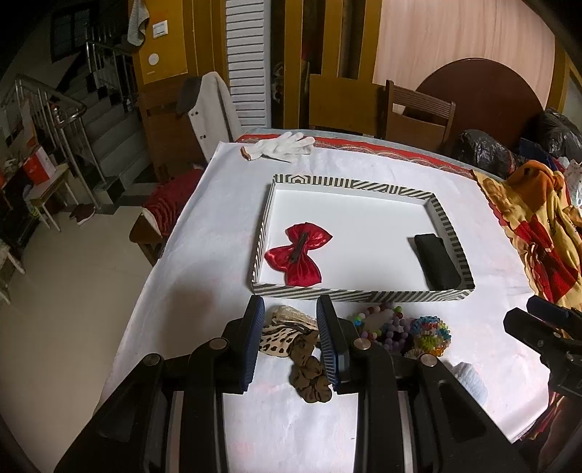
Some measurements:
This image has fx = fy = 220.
Q: Compute the depth difference, the point at (215, 175) minus the point at (190, 277). Roughly is fine. Answer in a sentence.
A: The additional distance from the camera to the point at (215, 175), beyond the point at (190, 277), is 6 inches.
Q: So how far away from us is the point at (355, 56) in this picture? Roughly is fine. Answer in a sentence.
A: The estimated depth of the point at (355, 56) from the camera is 30 inches.
Q: Based on this photo, what's the distance between the point at (300, 119) and the point at (215, 175)? Roughly is fine. Answer in a sentence.
A: The point at (300, 119) and the point at (215, 175) sit about 31 inches from each other.
Q: What is the depth value of the point at (346, 294)? Roughly is fine. Answer in a sentence.
A: The camera sees the point at (346, 294) at a depth of 10 inches.
